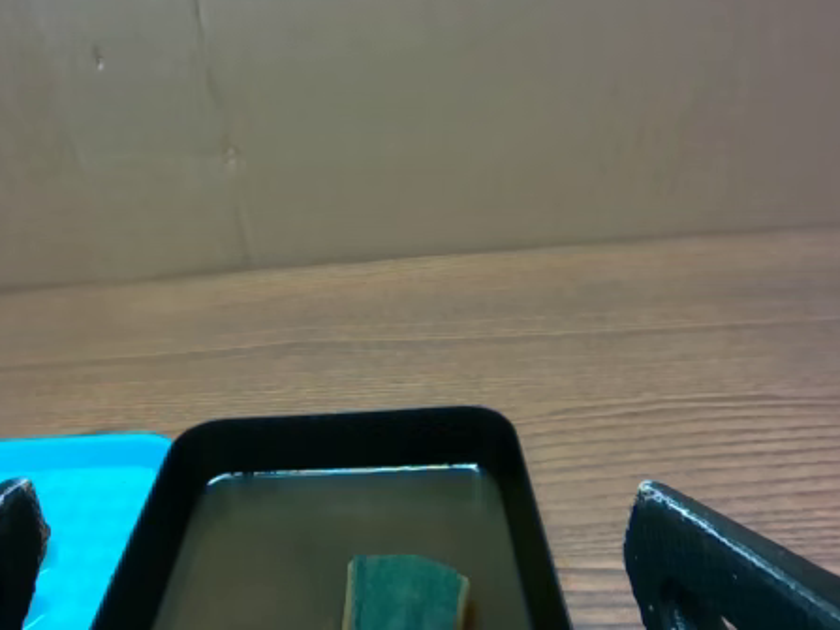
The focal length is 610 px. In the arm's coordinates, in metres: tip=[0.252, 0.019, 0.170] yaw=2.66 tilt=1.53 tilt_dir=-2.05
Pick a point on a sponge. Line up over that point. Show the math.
Sponge: at (406, 589)
Going straight down, the gripper lands: below the picture
Error right in the picture ≈ 0.012 m
Error up in the picture ≈ 0.098 m
Picture right, in the arm's axes = (cos(yaw), sin(yaw)) = (cos(2.66), sin(2.66)) = (-0.886, 0.463)
Picture up, in the arm's axes = (-sin(yaw), cos(yaw)) = (-0.463, -0.886)
Move = error right · picture right + error up · picture up = 0.012 · (-0.886, 0.463) + 0.098 · (-0.463, -0.886) = (-0.056, -0.081) m
Goal = tip + move = (0.252, 0.019) + (-0.056, -0.081) = (0.196, -0.062) m
Distance to move = √((-0.056)² + (-0.081)²) = 0.098 m
Already lined up (within 0.02 m)? 0.098 ≥ 0.02, so no
